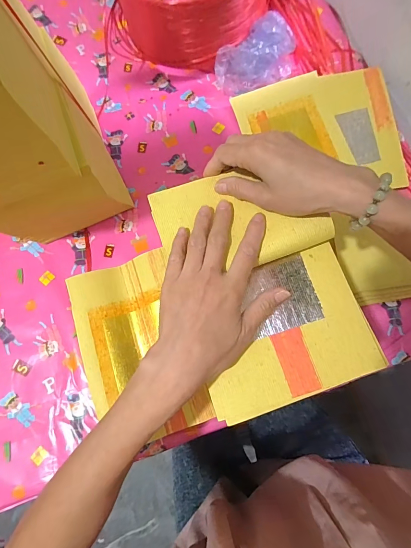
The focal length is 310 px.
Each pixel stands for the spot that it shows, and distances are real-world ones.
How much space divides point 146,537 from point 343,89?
4.541 feet

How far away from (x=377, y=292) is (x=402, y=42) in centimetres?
42.5

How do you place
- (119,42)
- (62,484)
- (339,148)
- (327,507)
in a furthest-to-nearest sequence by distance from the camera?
(119,42) → (339,148) → (327,507) → (62,484)

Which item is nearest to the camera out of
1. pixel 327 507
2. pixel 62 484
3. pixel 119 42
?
pixel 62 484

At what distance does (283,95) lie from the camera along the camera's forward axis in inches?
21.87

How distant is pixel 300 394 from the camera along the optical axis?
0.912ft

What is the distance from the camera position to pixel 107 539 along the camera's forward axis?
40.69 inches

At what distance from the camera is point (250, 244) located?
284 millimetres

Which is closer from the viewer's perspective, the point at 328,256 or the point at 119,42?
the point at 328,256

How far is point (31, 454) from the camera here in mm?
439

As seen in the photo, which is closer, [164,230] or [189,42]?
[164,230]

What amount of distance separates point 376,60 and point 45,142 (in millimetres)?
617

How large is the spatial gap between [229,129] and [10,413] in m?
0.579

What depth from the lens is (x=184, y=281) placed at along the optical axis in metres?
0.278

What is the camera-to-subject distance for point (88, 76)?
598mm

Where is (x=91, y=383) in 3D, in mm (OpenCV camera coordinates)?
(-143, 137, 391)

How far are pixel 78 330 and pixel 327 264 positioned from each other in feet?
1.027

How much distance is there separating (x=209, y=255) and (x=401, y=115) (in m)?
0.520

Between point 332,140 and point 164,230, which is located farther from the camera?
point 332,140

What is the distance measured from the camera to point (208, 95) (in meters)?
0.585

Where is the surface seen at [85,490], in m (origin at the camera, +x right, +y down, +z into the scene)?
(-0.095, 0.171, 0.246)

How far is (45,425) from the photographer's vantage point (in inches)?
17.71

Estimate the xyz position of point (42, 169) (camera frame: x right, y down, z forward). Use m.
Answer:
(-0.173, -0.111, 0.331)
